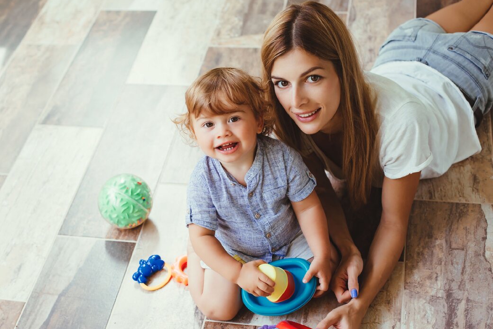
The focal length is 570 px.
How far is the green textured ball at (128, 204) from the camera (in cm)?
161.1
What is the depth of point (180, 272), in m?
1.550
